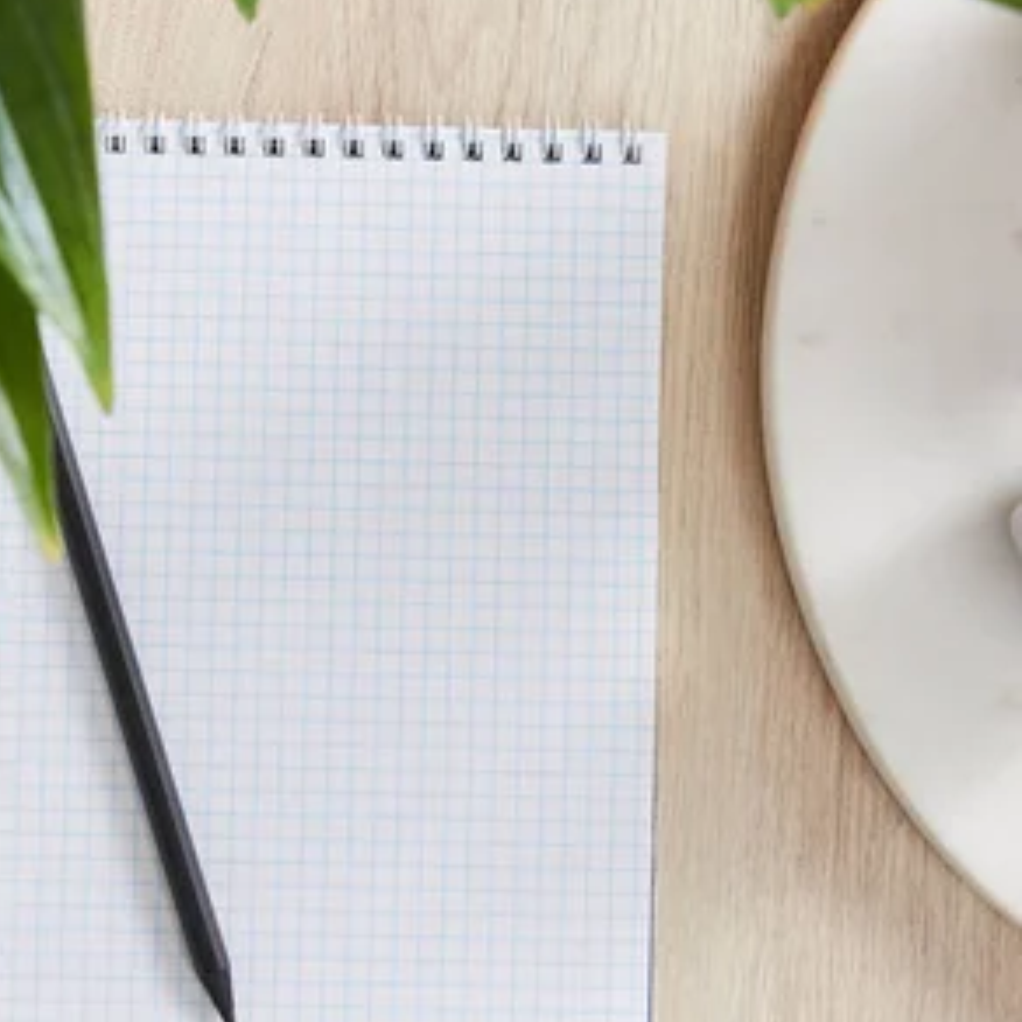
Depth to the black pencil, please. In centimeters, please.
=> 79.0
